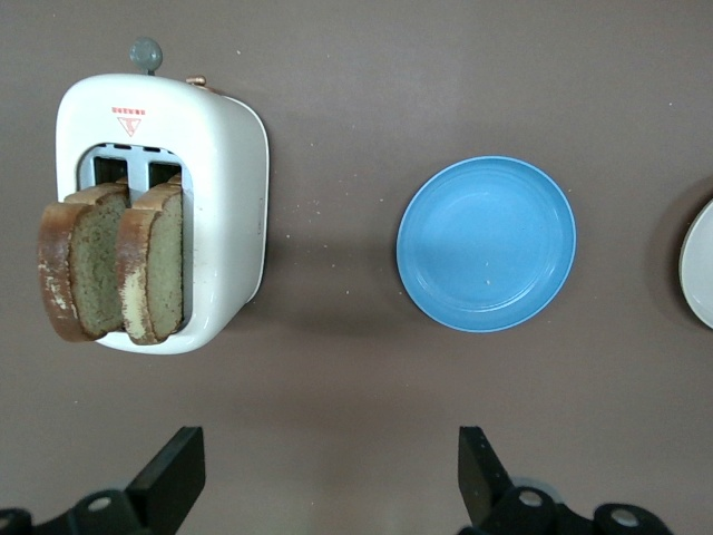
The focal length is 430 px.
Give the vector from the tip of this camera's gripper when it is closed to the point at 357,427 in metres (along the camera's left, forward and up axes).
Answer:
(-0.006, 0.396, -0.139)

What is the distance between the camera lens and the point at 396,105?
461 mm

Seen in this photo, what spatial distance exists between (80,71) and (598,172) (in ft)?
1.875

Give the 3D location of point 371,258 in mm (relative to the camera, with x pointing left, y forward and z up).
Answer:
(-13, 503, 16)

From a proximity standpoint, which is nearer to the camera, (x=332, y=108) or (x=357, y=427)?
(x=332, y=108)

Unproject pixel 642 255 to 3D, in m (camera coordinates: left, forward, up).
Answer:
(-0.330, 0.501, 0.019)

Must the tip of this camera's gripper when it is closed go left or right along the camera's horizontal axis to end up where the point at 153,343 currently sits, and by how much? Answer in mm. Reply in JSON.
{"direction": "left", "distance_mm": 135}

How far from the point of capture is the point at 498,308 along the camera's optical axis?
508 mm

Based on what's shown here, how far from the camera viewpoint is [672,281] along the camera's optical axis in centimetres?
50.9

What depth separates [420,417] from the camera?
0.556 meters

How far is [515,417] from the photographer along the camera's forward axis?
0.555 meters

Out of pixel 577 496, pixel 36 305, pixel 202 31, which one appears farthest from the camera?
pixel 577 496

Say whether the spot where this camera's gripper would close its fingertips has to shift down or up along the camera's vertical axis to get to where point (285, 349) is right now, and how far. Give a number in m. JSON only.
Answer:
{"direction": "down", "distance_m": 0.033}

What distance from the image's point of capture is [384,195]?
1.592ft

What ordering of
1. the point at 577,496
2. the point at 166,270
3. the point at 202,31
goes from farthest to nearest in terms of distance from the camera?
the point at 577,496 → the point at 202,31 → the point at 166,270

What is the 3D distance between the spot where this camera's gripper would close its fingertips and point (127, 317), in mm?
183

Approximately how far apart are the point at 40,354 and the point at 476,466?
23.59 inches

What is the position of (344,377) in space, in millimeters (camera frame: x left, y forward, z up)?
(19, 542, -132)

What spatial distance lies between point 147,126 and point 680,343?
62.2cm

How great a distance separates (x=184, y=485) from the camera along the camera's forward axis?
0.439ft

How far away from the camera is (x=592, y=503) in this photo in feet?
1.930

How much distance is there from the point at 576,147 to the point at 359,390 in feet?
1.249

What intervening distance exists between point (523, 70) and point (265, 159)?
11.30 inches

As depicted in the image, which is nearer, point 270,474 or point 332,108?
point 332,108

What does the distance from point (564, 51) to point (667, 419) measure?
0.473 m

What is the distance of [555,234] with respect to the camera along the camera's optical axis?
48.5 centimetres
